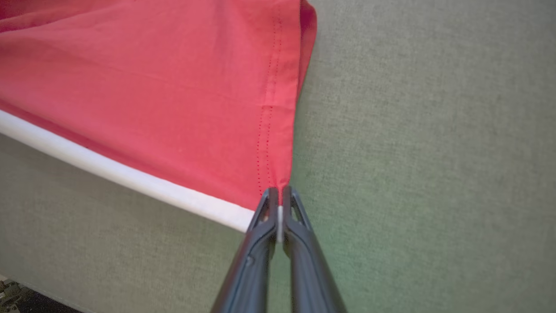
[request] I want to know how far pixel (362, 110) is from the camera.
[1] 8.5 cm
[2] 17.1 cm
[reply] [2]
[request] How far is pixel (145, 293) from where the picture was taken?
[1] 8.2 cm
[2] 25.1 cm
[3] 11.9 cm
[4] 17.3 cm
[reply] [4]
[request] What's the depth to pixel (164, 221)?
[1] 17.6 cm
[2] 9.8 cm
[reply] [1]
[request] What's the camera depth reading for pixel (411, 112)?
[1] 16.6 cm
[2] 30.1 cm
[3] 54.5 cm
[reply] [1]
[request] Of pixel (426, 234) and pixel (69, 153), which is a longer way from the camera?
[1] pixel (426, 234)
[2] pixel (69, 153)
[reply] [2]
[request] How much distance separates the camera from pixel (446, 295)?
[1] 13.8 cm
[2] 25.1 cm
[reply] [1]
